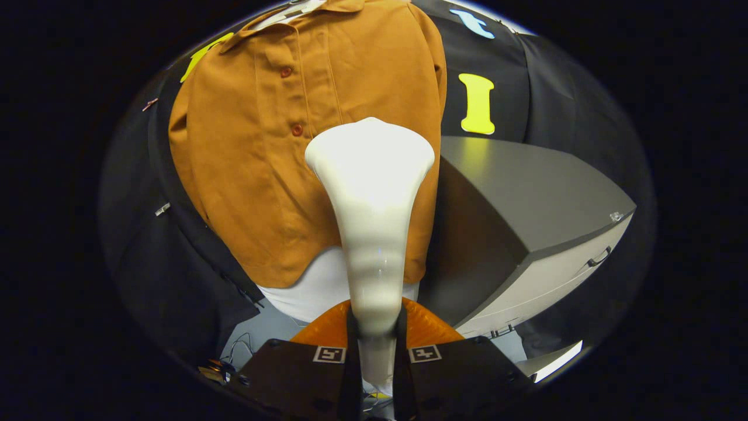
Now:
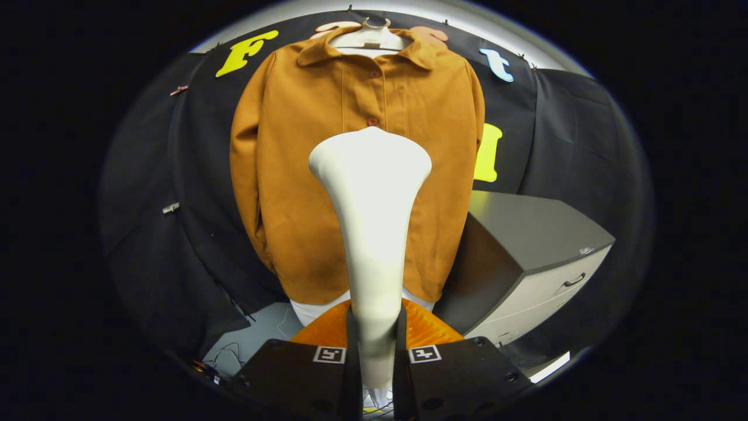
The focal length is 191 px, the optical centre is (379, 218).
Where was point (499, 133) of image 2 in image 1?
[490, 84]
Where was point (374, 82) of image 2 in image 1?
[287, 39]
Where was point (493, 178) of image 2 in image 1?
[490, 130]
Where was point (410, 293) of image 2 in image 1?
hidden
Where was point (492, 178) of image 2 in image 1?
[490, 130]
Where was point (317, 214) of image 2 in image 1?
[246, 188]
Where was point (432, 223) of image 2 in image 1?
hidden
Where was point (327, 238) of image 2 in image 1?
[264, 213]
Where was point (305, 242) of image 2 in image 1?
[245, 221]
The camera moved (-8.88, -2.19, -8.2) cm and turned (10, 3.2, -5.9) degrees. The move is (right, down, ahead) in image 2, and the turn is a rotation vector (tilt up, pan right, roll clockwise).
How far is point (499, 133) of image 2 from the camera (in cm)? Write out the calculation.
Match in image 1: (490, 84)
Lens distortion: too large to triangulate
Depth by eye ~ 67.7 cm
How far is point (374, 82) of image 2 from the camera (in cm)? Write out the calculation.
Match in image 1: (287, 39)
Lens distortion: too large to triangulate
Depth by eye ~ 21.6 cm
